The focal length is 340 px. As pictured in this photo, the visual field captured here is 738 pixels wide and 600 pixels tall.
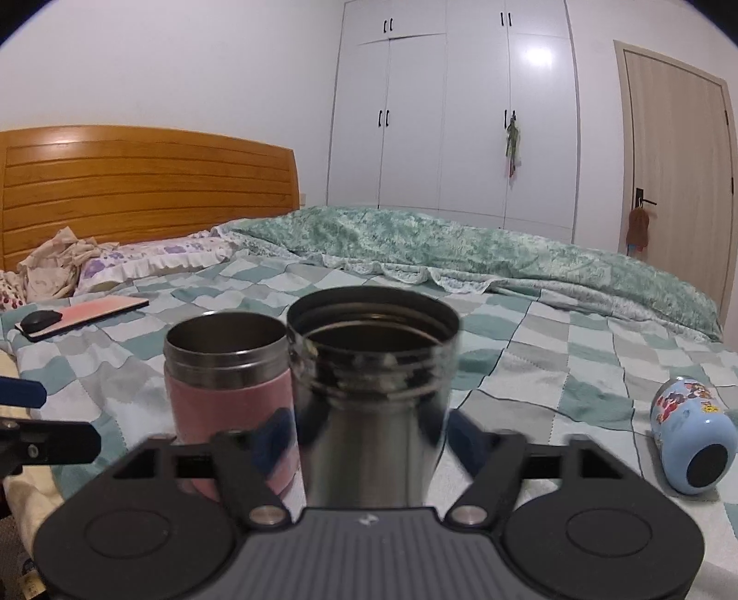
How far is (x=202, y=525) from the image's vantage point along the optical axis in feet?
0.164

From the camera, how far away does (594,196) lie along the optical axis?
5.270 ft

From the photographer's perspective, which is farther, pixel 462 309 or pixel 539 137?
pixel 539 137

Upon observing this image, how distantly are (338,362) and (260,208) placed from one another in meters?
1.916

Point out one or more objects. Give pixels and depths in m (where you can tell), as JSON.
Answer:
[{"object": "wooden headboard", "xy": [138, 184], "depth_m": 1.085}, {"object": "folded green duvet", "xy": [461, 249], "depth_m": 0.989}, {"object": "light blue cartoon cup", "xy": [692, 436]}, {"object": "steel cup", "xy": [373, 393], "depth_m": 0.097}, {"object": "black mouse", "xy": [41, 320]}]

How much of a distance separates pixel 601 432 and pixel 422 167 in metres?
2.137

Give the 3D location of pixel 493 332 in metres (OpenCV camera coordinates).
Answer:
(0.204, -0.002, 0.558)

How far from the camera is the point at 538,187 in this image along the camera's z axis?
1760mm

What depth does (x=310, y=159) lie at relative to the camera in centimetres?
218.8

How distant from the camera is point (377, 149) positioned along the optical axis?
2.169m

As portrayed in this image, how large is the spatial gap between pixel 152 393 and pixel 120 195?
125.1cm

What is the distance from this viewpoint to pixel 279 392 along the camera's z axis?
0.185 metres

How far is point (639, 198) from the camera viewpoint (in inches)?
57.59

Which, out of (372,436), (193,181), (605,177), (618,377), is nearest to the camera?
(372,436)

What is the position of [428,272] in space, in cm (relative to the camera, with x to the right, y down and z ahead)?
(14.7, -16.2, 90.0)

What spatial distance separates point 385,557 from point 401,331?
0.299 feet

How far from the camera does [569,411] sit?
328 millimetres

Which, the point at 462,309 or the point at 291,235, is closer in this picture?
the point at 462,309
